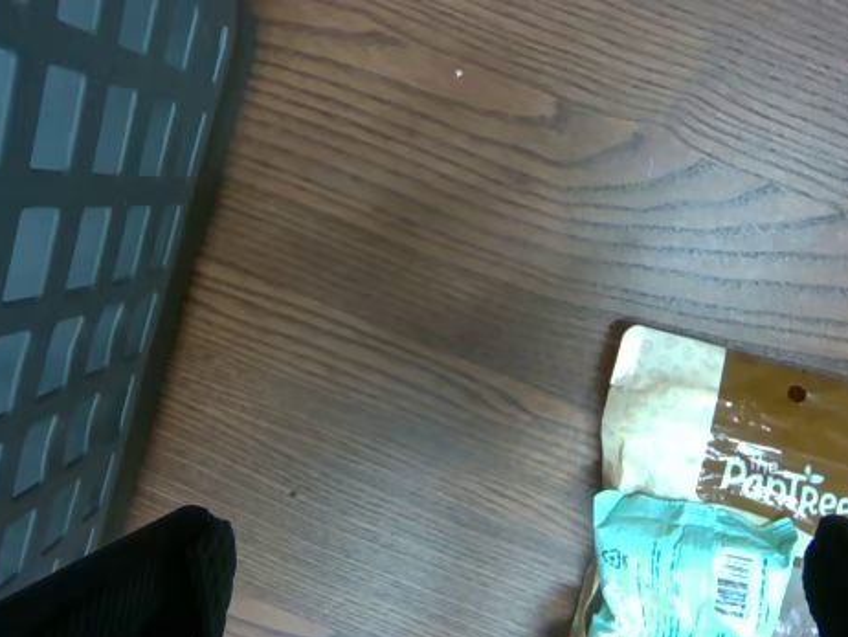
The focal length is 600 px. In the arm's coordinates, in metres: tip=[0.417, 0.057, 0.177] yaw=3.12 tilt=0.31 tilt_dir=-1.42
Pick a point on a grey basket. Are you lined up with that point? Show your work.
Grey basket: pixel (78, 112)
Spot straight below the gripper: (529, 346)
Gap right in the picture ≈ -0.116 m
Gap up in the picture ≈ 0.079 m
Picture right, in the arm's axes = (cos(yaw), sin(yaw)) = (cos(3.12), sin(3.12)) = (-1.000, 0.022)
Picture up, in the arm's axes = (-sin(yaw), cos(yaw)) = (-0.022, -1.000)
Move = gap right × picture right + gap up × picture up = -0.116 × (-1.000, 0.022) + 0.079 × (-0.022, -1.000) = (0.114, -0.082) m
New position = tip + move = (0.417, 0.057) + (0.114, -0.082) = (0.531, -0.025) m
Length of the move = √(0.114² + (-0.082)²) = 0.140 m
Lined up (within 0.02 m)? 0.140 ≥ 0.02, so no
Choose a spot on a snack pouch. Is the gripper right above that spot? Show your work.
Snack pouch: pixel (755, 437)
Spot straight below the gripper: (529, 346)
Gap right in the picture ≈ 0.094 m
Gap up in the picture ≈ -0.030 m
Picture right, in the arm's axes = (cos(yaw), sin(yaw)) = (cos(3.12), sin(3.12)) = (-1.000, 0.022)
Picture up, in the arm's axes = (-sin(yaw), cos(yaw)) = (-0.022, -1.000)
Move = gap right × picture right + gap up × picture up = 0.094 × (-1.000, 0.022) + (-0.030) × (-0.022, -1.000) = (-0.093, 0.032) m
New position = tip + move = (0.417, 0.057) + (-0.093, 0.032) = (0.324, 0.089) m
Length of the move = √((-0.093)² + 0.032²) = 0.098 m
Lined up (within 0.02 m)? 0.098 ≥ 0.02, so no
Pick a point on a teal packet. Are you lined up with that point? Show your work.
Teal packet: pixel (694, 566)
Spot straight below the gripper: (529, 346)
Gap right in the picture ≈ 0.069 m
Gap up in the picture ≈ -0.079 m
Picture right, in the arm's axes = (cos(yaw), sin(yaw)) = (cos(3.12), sin(3.12)) = (-1.000, 0.022)
Picture up, in the arm's axes = (-sin(yaw), cos(yaw)) = (-0.022, -1.000)
Move = gap right × picture right + gap up × picture up = 0.069 × (-1.000, 0.022) + (-0.079) × (-0.022, -1.000) = (-0.067, 0.081) m
New position = tip + move = (0.417, 0.057) + (-0.067, 0.081) = (0.350, 0.138) m
Length of the move = √((-0.067)² + 0.081²) = 0.105 m
Lined up (within 0.02 m)? 0.105 ≥ 0.02, so no
